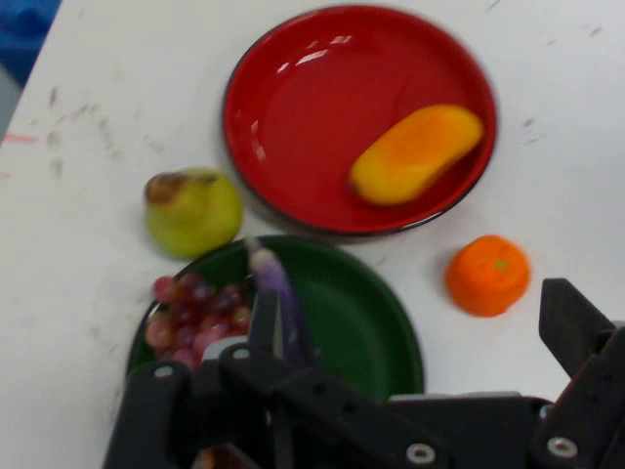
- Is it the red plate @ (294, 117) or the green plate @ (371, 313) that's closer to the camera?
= green plate
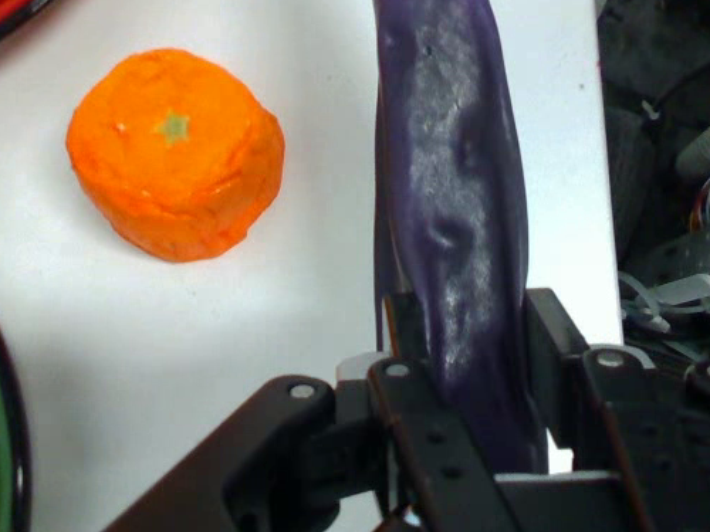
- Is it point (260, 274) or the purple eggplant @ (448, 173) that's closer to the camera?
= purple eggplant @ (448, 173)
